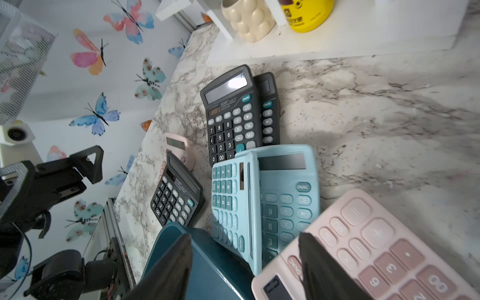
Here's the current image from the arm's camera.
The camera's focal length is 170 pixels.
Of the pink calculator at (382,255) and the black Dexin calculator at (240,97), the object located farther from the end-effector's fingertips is the black Dexin calculator.
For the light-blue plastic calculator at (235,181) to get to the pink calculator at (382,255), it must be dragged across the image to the right.
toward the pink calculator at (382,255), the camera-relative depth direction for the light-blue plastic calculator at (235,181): closer
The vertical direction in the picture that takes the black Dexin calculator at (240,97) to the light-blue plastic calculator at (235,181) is down.
